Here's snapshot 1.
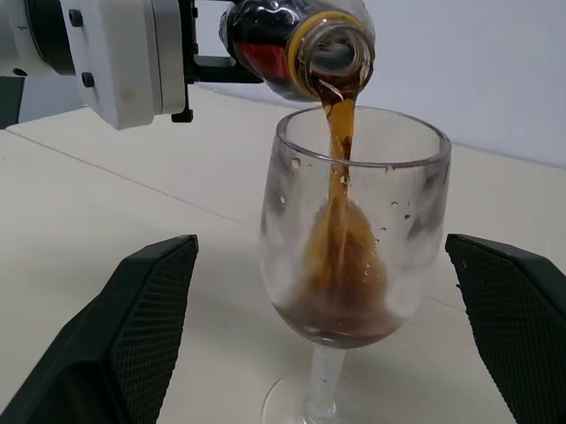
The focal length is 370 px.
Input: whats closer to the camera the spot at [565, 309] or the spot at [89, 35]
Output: the spot at [565, 309]
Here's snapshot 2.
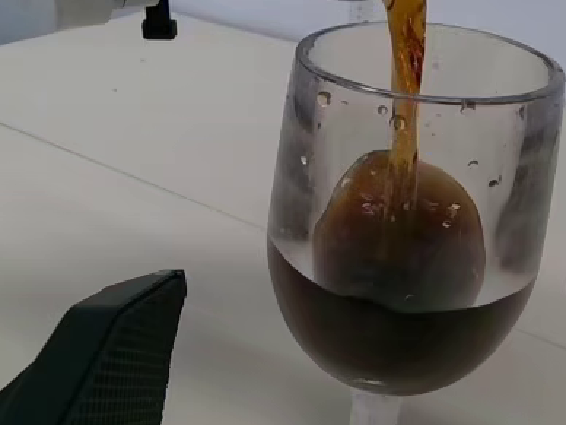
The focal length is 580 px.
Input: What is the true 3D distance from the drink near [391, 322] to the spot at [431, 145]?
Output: 4.2 cm
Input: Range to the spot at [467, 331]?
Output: 13.6 cm
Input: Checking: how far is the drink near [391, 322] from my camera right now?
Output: 13.3 cm
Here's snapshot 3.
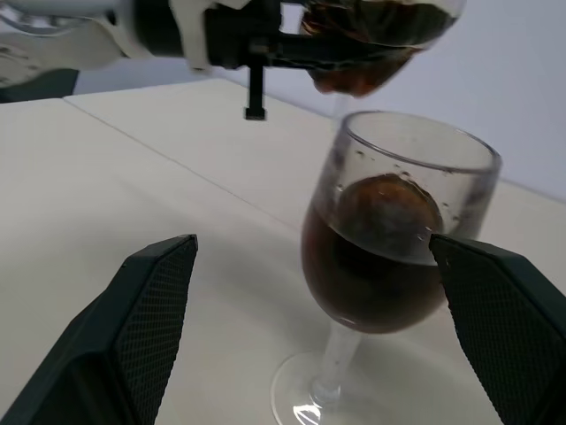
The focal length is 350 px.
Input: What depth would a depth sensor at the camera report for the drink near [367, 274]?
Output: 13.6 cm
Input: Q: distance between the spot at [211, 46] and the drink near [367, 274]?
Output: 13.8 cm
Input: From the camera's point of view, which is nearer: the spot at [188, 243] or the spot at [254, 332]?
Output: the spot at [188, 243]
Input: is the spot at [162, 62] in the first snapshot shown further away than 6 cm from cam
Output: yes
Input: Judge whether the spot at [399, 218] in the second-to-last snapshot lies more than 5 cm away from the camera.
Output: yes
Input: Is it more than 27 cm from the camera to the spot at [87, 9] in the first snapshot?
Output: no
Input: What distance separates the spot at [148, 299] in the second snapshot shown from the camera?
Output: 8.4 cm
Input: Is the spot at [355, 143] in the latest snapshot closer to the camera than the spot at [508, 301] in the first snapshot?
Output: no
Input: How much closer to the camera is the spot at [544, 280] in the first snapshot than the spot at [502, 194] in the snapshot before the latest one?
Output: 5.9 cm
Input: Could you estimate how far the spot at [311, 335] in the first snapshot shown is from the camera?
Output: 14.8 cm
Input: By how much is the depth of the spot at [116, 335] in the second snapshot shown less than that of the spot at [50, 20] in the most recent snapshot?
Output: 13.4 cm
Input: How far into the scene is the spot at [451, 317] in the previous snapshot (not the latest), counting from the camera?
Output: 13.2 cm
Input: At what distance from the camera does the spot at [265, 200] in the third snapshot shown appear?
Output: 43.3 cm
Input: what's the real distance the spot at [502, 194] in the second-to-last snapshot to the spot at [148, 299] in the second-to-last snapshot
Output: 8.4 cm
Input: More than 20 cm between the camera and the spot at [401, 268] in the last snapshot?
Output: no
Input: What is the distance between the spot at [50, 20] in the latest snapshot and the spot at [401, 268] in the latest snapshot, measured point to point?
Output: 24.0 cm
